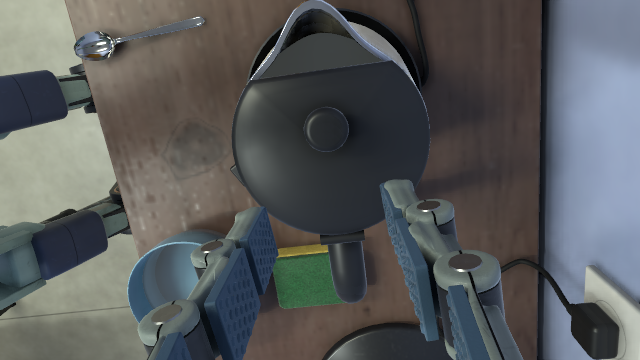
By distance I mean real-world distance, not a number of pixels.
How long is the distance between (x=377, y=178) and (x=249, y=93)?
0.089 m

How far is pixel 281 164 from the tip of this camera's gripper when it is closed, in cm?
9.3

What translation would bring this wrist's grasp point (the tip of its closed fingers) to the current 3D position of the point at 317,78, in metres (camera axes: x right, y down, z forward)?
(-0.004, -0.081, 0.071)

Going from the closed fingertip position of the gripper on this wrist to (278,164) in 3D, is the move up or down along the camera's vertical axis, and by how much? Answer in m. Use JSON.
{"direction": "up", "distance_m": 0.033}

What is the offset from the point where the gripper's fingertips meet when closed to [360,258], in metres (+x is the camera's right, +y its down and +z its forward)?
(0.025, 0.029, 0.122)

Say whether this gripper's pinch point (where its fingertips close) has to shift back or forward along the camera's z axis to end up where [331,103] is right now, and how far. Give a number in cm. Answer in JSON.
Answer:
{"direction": "forward", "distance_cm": 7.2}

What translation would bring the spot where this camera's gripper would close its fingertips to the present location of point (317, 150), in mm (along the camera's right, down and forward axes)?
(-4, -41, 78)

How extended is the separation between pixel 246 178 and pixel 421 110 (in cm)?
11.0

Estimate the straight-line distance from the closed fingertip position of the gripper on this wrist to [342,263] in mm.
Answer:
123

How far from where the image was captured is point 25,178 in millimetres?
1416

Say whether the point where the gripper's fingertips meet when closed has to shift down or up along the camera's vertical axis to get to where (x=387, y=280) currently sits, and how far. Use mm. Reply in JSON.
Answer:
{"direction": "down", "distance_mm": 99}

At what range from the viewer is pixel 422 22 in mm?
433

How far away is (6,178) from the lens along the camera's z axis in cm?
141.9

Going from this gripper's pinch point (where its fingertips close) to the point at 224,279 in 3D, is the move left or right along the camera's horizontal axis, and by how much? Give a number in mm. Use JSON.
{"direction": "left", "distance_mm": 32}

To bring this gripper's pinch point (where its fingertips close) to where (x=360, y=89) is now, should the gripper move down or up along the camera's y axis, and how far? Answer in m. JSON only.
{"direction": "up", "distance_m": 0.074}

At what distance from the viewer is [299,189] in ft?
0.839

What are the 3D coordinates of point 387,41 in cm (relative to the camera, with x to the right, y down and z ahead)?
(6.2, -12.6, 39.0)

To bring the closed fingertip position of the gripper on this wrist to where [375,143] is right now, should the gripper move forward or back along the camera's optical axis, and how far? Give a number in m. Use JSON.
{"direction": "forward", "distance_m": 0.077}

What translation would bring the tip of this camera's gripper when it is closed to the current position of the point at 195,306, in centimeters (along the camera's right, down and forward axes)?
(-3.7, 1.1, -5.2)

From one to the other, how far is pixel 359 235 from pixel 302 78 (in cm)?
10.2
